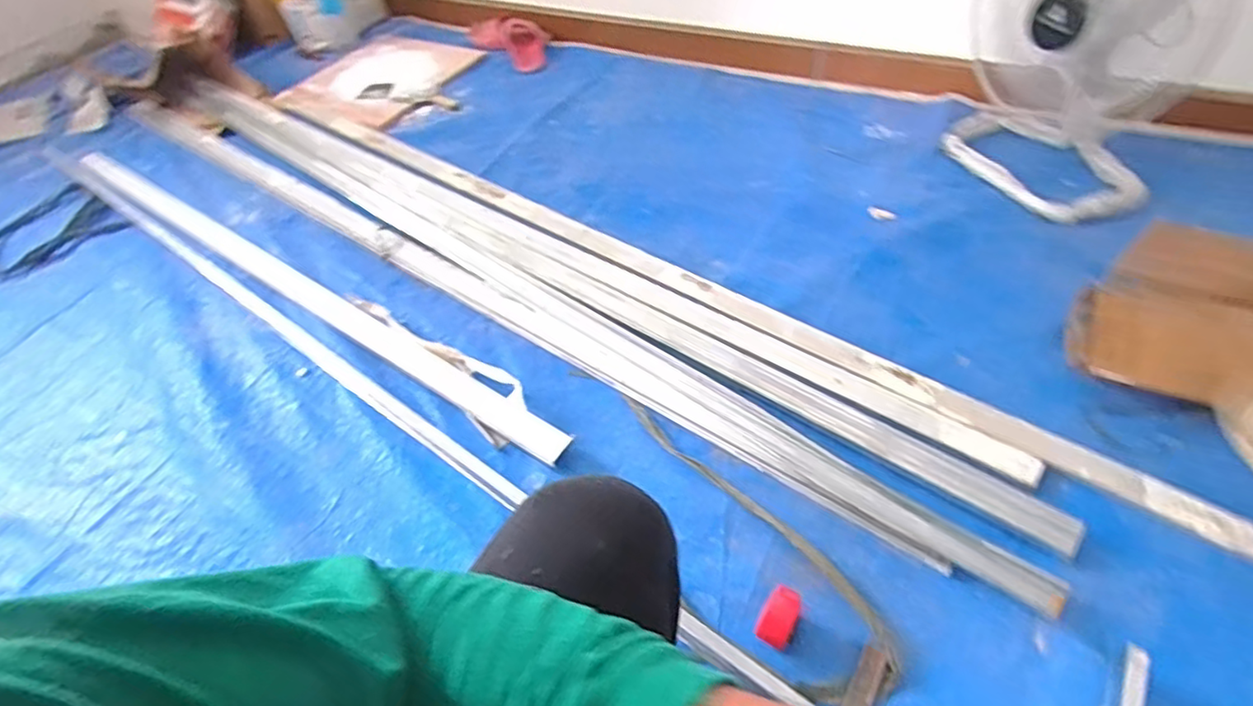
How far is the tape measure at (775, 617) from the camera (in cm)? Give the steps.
Edges: (793, 589), (767, 644)
Real size ≈ 7.4 cm
Size in the image = √((793 − 767)² + (644 − 589)²) = 61 px
Focal length ≈ 630 px
Distance = focal length × real size ÷ size in the image = 630 × 7.4 ÷ 61 = 76.4 cm
